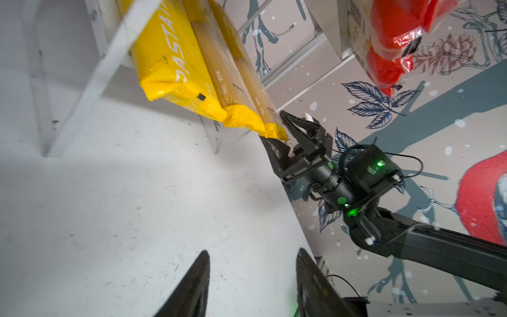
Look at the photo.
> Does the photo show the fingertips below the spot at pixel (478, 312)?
no
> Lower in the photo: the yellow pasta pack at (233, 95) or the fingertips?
the fingertips
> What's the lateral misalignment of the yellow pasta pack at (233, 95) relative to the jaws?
2.0 centimeters left
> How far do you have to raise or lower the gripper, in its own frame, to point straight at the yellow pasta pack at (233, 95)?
5.2 centimeters up
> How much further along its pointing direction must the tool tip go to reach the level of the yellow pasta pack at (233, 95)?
~15.9 centimeters
